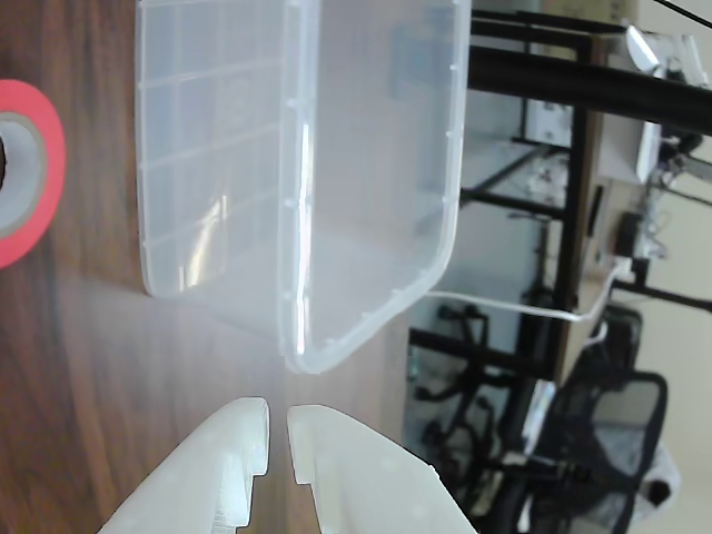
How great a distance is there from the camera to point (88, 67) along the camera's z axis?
0.552 ft

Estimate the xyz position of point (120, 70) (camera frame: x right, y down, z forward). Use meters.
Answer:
(-0.092, -0.074, 0.181)

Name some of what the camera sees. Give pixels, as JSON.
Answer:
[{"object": "box", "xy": [367, 167]}, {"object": "office chair", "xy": [612, 423]}, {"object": "tape", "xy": [33, 167]}]

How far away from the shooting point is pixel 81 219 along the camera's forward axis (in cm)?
18.5

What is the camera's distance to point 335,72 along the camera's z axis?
274 mm

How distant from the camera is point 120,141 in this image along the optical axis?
0.190 m

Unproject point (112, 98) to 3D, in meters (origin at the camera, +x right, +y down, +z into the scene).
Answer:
(-0.094, -0.062, 0.182)

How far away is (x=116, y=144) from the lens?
0.189 meters

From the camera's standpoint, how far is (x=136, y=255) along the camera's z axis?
210 millimetres

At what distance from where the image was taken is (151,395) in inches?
9.05

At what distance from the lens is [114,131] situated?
7.34 inches

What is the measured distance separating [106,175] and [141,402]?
11.2cm
